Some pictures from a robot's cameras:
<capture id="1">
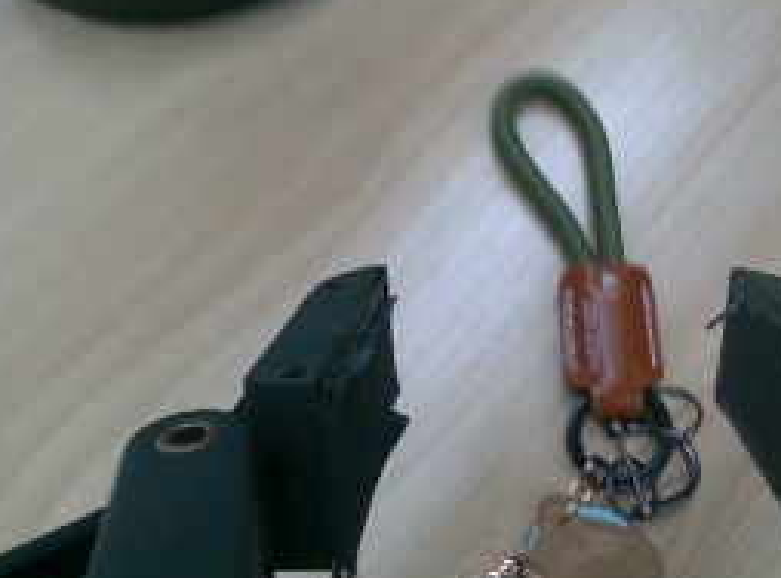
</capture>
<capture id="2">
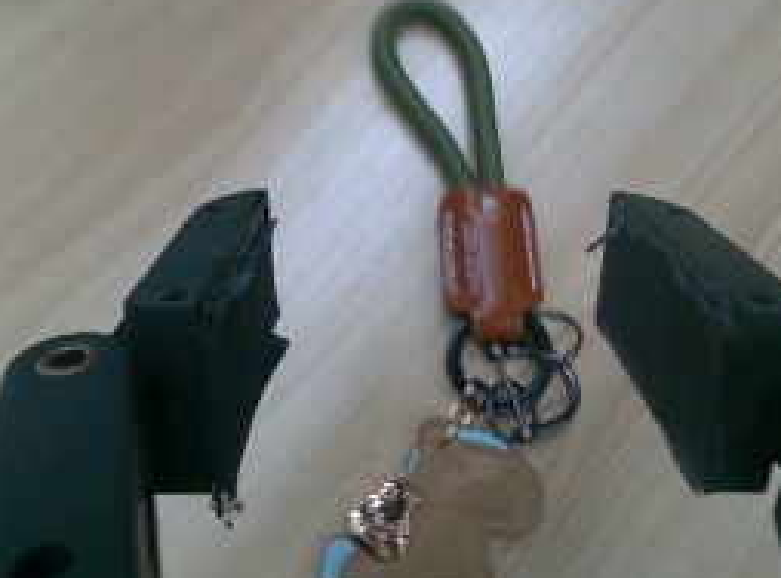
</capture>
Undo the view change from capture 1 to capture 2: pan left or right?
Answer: left
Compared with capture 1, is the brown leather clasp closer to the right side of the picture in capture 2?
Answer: no
